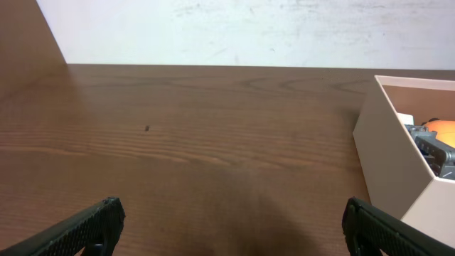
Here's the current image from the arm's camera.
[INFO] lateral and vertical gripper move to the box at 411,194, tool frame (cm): 15.2 to the right, 6.1 down
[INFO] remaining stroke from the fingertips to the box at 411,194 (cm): 7.6
